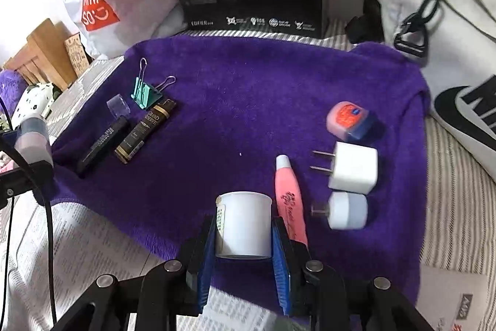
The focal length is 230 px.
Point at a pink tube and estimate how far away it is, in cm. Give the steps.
Location: (288, 198)
Edge pixels: (276, 203), (301, 199)
Size in the image = √((301 - 276)² + (203 - 199)²) = 25 px
Real size ≈ 1.6 cm
Distance from the camera = focal length × real size / size in the image = 230 × 1.6 / 25 = 14.7 cm
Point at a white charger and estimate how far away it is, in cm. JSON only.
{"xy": [353, 165], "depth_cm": 12.9}
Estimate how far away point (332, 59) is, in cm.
18.1
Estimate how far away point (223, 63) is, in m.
0.229
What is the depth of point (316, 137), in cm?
17.3
